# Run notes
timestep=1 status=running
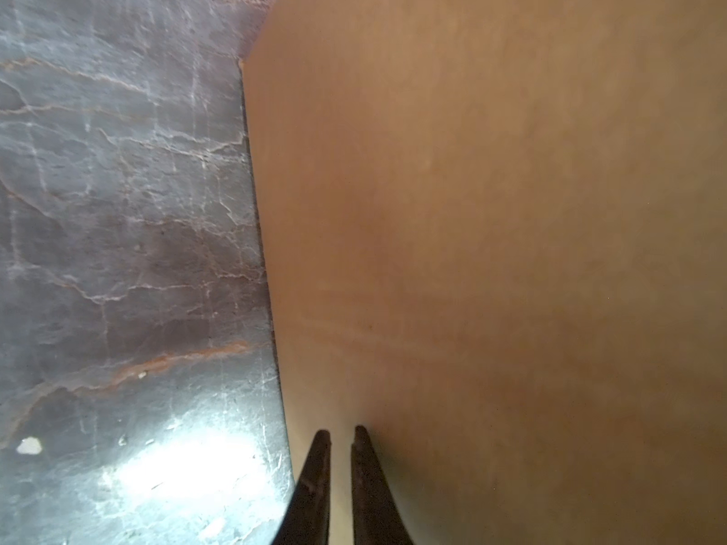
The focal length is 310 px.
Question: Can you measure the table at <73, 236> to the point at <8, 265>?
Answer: 2.0 centimetres

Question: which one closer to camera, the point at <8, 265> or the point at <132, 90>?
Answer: the point at <8, 265>

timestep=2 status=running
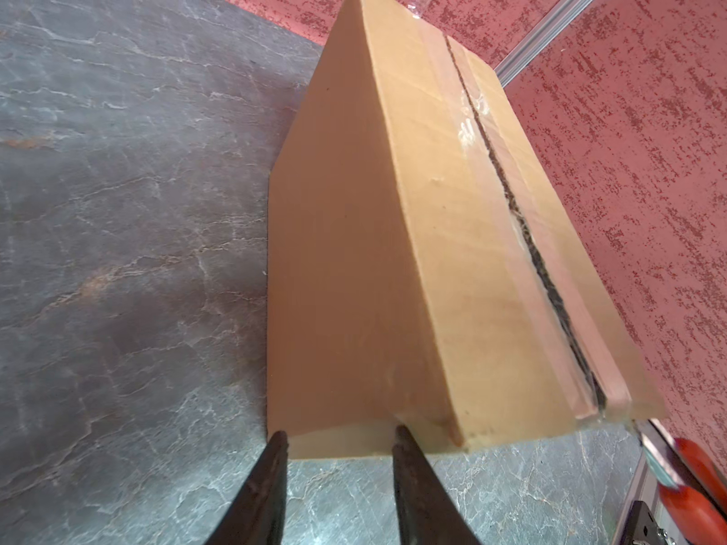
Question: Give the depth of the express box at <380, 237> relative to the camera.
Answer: 11.2 centimetres

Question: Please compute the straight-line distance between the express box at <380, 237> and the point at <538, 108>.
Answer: 76.3 centimetres

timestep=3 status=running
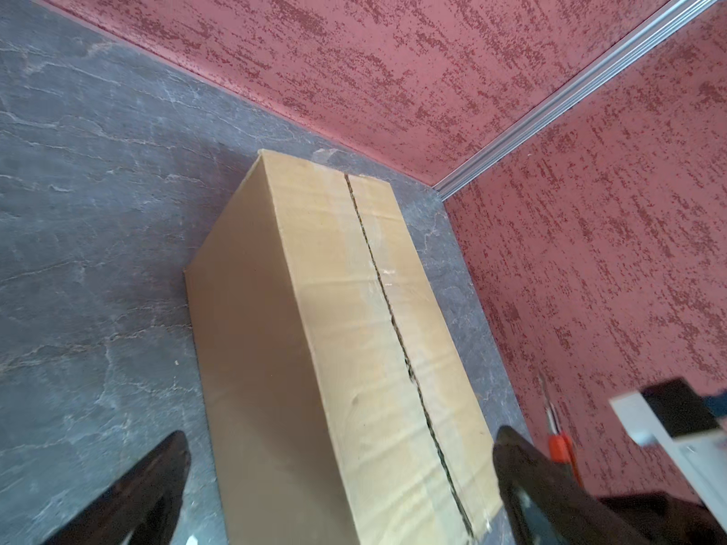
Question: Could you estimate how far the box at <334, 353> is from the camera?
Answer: 15.5 centimetres

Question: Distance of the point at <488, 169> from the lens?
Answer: 77.1 centimetres

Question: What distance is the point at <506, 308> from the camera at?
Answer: 71.7 centimetres

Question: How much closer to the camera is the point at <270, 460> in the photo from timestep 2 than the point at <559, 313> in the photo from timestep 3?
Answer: 56.8 centimetres

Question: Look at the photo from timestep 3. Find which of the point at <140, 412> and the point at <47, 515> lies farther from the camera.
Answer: the point at <140, 412>

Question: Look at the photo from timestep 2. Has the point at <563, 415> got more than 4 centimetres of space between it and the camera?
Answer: yep

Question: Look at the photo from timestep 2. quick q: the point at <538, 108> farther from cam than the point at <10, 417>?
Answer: yep

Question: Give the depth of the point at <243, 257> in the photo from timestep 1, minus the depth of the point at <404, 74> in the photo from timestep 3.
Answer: -36.3 centimetres

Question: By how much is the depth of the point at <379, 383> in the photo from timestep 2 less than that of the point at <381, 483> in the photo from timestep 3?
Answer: 4.2 centimetres

